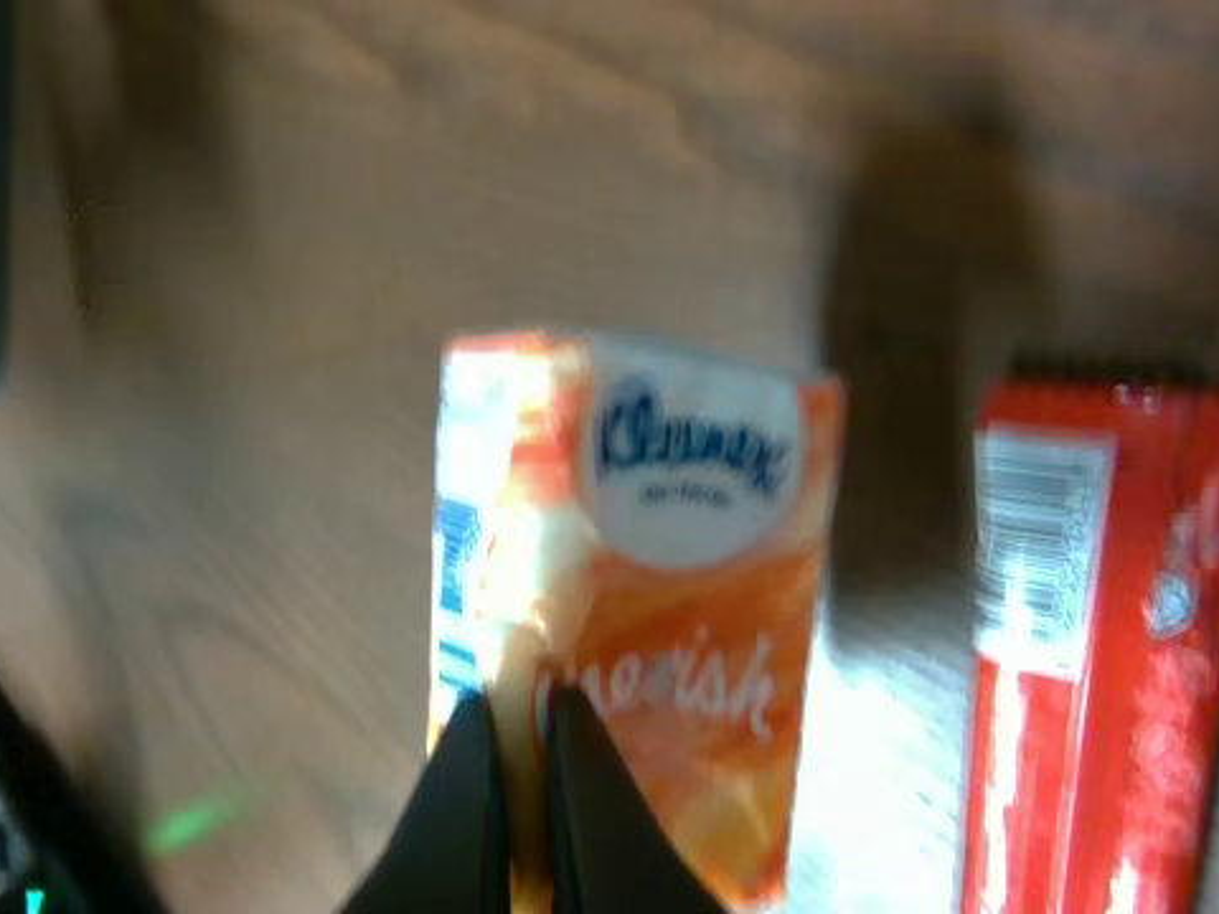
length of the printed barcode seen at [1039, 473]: 33 millimeters
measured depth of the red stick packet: 110 millimeters
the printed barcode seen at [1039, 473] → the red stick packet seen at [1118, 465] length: 9 millimeters
